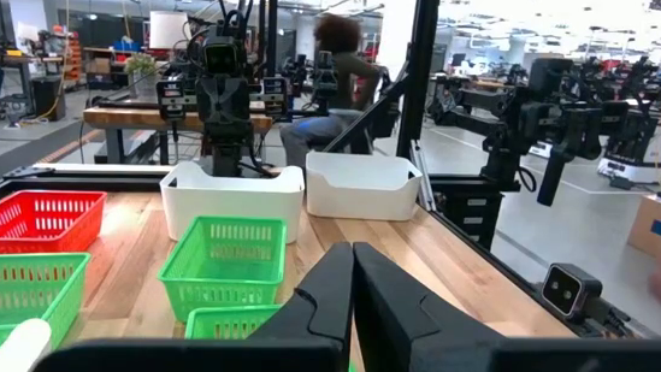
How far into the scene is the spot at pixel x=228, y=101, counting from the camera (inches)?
22.9 in
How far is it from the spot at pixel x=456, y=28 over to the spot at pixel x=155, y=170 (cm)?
438.0 cm
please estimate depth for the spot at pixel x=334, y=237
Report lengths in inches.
23.9 in
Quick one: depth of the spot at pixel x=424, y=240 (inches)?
24.5 in
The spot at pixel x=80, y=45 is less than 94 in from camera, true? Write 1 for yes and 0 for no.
0
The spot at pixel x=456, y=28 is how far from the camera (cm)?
441.3 cm
